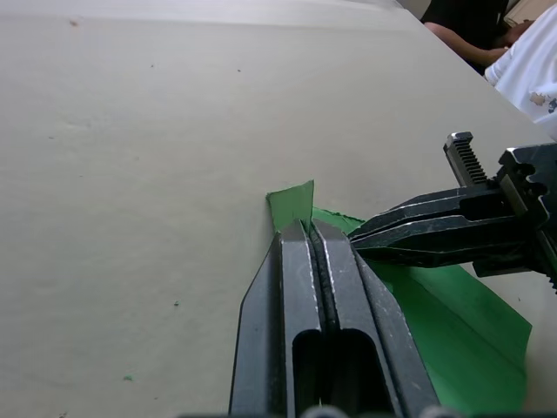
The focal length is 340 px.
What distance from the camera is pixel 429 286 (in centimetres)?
16.2

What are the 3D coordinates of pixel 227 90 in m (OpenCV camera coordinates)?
(-0.031, -0.070, 0.205)

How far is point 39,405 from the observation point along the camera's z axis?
0.281ft

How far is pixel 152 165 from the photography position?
148 millimetres

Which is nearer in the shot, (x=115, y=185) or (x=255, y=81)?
(x=115, y=185)

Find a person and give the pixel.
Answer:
(522, 43)

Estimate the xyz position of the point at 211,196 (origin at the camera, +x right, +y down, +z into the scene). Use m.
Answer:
(-0.030, -0.005, 0.151)

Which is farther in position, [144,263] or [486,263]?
[486,263]

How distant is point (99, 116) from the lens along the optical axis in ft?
0.495

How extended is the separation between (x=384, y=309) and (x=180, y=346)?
0.240ft

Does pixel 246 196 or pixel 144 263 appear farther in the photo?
pixel 246 196

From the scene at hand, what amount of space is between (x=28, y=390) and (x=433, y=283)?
0.521ft

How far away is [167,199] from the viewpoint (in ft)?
0.461

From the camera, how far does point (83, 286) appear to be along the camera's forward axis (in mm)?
107

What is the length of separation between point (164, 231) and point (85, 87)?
0.083 m

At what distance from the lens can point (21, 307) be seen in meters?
0.096

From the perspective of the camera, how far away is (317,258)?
74mm

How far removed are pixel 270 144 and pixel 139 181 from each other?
77 millimetres
